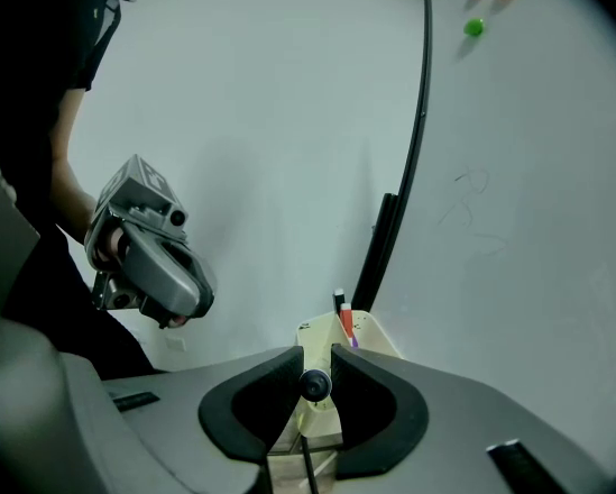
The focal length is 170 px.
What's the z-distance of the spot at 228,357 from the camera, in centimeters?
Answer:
72.6 centimeters.
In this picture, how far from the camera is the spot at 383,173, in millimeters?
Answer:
624 millimeters.
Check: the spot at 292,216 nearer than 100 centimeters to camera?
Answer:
Yep.
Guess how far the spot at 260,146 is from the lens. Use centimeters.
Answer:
53.2 centimeters.
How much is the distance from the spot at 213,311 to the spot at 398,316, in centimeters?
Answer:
73.1 centimeters.
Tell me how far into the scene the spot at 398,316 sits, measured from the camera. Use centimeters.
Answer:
15.9 centimeters.
